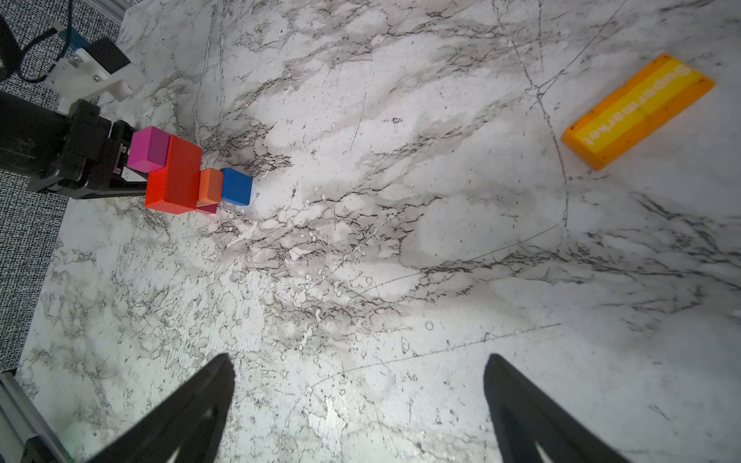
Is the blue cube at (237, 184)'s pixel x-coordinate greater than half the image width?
no
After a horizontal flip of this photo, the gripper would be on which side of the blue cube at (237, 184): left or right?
left
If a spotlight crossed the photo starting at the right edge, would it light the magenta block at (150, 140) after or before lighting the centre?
after
